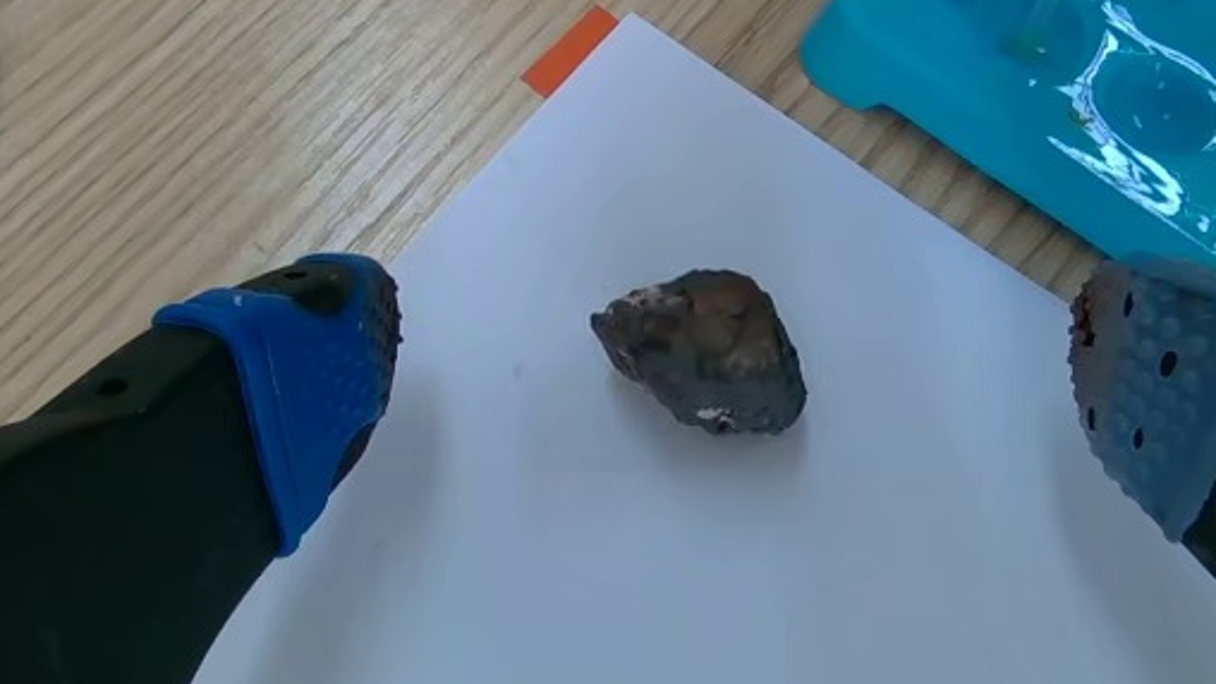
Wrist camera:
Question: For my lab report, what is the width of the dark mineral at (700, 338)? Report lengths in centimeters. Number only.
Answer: 1.8

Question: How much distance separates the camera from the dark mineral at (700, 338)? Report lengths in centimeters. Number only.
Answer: 11.1

